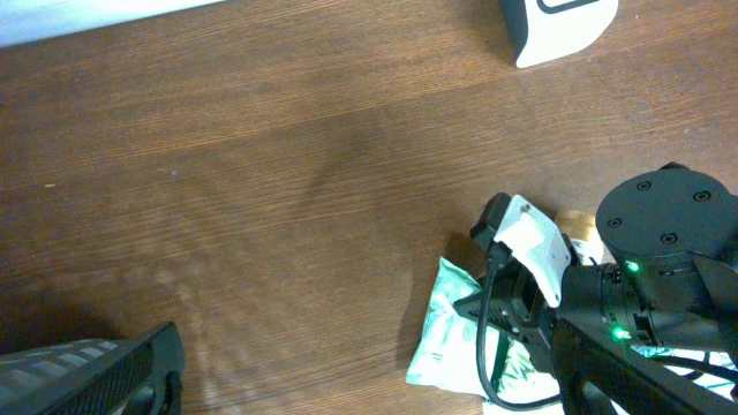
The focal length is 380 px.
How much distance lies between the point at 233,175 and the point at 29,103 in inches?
9.03

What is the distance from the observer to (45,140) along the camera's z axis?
389mm

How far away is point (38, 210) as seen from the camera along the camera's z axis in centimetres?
38.4

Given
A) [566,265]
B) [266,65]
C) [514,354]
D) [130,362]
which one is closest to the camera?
[130,362]

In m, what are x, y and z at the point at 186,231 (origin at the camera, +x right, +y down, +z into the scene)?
(-0.190, 0.024, 0.386)

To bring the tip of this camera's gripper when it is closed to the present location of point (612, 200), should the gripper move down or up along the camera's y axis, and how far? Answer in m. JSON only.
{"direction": "up", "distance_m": 0.038}

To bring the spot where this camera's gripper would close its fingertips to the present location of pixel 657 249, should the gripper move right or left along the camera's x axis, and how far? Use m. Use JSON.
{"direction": "right", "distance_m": 0.147}

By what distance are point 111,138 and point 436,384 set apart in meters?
0.42

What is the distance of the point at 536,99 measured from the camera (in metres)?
0.41

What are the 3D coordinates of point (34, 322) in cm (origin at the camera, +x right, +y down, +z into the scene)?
(-34.1, 11.6, 37.6)

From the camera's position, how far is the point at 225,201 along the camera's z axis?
0.39 meters

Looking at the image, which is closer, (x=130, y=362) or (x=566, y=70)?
(x=130, y=362)

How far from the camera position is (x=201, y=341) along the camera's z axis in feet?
1.24

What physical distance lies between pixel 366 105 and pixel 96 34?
29.9cm

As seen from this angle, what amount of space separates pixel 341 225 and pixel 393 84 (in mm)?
160

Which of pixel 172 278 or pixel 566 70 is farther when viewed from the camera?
pixel 566 70

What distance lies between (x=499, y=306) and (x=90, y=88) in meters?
0.46

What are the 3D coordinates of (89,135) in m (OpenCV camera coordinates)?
(-0.295, -0.076, 0.390)

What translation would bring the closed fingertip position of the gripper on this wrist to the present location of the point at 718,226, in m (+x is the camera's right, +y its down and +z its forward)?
(0.169, -0.025, 0.083)

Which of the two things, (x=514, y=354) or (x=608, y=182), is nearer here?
(x=514, y=354)

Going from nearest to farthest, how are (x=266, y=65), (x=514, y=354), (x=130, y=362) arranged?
1. (x=130, y=362)
2. (x=514, y=354)
3. (x=266, y=65)

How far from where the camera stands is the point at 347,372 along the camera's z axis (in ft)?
1.25

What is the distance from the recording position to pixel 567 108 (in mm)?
405

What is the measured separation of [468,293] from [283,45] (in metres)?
0.32

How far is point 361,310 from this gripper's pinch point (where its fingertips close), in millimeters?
299

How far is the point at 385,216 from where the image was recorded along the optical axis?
0.39 m

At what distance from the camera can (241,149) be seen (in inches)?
15.48
